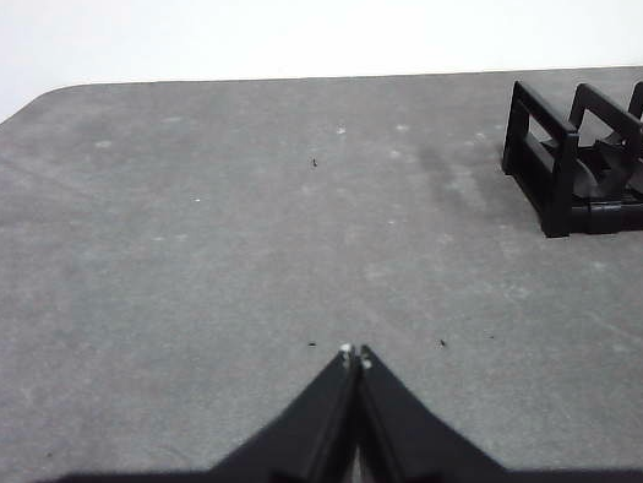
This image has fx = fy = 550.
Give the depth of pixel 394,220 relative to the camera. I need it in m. 0.420m
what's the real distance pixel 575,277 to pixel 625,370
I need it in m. 0.082m
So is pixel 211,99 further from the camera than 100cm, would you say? No
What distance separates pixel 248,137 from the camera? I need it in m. 0.574m
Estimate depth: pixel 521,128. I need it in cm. 44.7cm
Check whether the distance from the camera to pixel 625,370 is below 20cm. No
